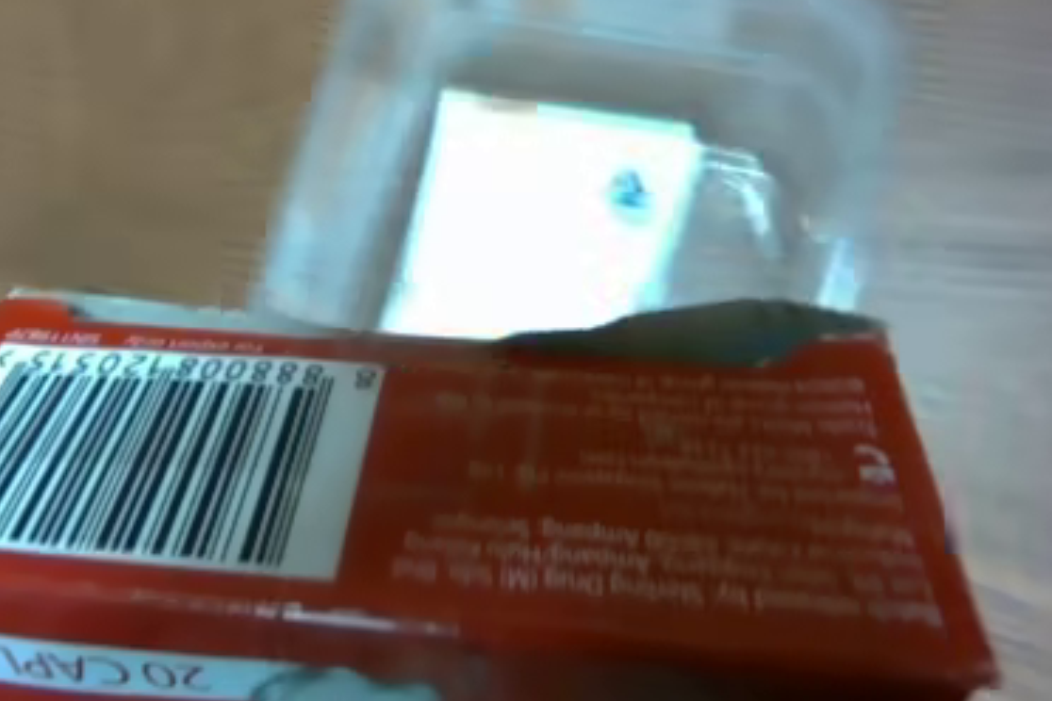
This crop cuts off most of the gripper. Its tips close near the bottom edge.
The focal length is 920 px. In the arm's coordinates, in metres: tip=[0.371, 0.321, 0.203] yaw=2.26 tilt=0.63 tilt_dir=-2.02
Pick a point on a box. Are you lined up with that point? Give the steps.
Box: at (329, 589)
Where the gripper would land if lowered straight down: (391, 672)
Offset right in the picture ≈ 0.009 m, ignoring height (the point only appears left of the landing spot because of the viewpoint)
Offset up in the picture ≈ 0.014 m
Picture right, in the arm's axes = (cos(yaw), sin(yaw)) = (cos(2.26), sin(2.26)) = (-0.636, 0.772)
Picture up, in the arm's axes = (-sin(yaw), cos(yaw)) = (-0.772, -0.636)
Move = offset right * picture right + offset up * picture up = 0.009 * (-0.636, 0.772) + 0.014 * (-0.772, -0.636) = (-0.017, -0.002) m
Target = tip + move = (0.371, 0.321) + (-0.017, -0.002) = (0.354, 0.319) m
Distance to move = sqrt((-0.017)^2 + (-0.002)^2) = 0.017 m
Lined up (within 0.02 m)? 0.017 < 0.02, so yes
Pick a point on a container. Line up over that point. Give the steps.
Container: at (699, 60)
Where the gripper would land if lowered straight down: (391, 672)
Offset right in the picture ≈ 0.040 m
Offset up in the picture ≈ 0.157 m
Picture right, in the arm's axes = (cos(yaw), sin(yaw)) = (cos(2.26), sin(2.26)) = (-0.636, 0.772)
Picture up, in the arm's axes = (-sin(yaw), cos(yaw)) = (-0.772, -0.636)
Move = offset right * picture right + offset up * picture up = 0.040 * (-0.636, 0.772) + 0.157 * (-0.772, -0.636) = (-0.147, -0.069) m
Target = tip + move = (0.371, 0.321) + (-0.147, -0.069) = (0.224, 0.252) m
Distance to move = sqrt((-0.147)^2 + (-0.069)^2) = 0.162 m
Lined up to begin with (within 0.02 m)? 0.162 >= 0.02, so no
